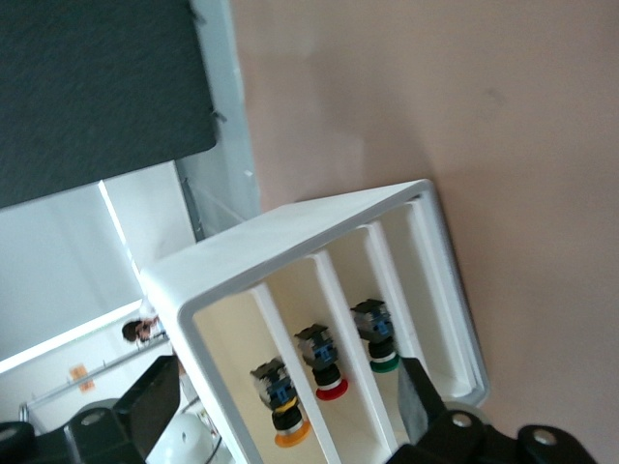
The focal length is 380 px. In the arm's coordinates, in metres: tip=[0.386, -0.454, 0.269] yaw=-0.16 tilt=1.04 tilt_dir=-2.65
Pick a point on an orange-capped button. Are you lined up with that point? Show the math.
Orange-capped button: at (285, 407)
Going straight down, the gripper lands at: (576, 185)
Error right in the image ≈ -0.087 m
Error up in the image ≈ -0.198 m
Image right, in the arm's axes = (cos(yaw), sin(yaw)) = (cos(-0.16), sin(-0.16)) = (0.987, -0.159)
Image up, in the arm's axes = (-sin(yaw), cos(yaw)) = (0.159, 0.987)
Move = error right × image right + error up × image up = -0.087 × (0.987, -0.159) + (-0.198) × (0.159, 0.987) = (-0.117, -0.182) m
New position = tip + move = (0.386, -0.454) + (-0.117, -0.182) = (0.269, -0.636) m
Length of the move = √((-0.117)² + (-0.182)²) = 0.216 m
Lined up (within 0.02 m)? 0.216 ≥ 0.02, so no
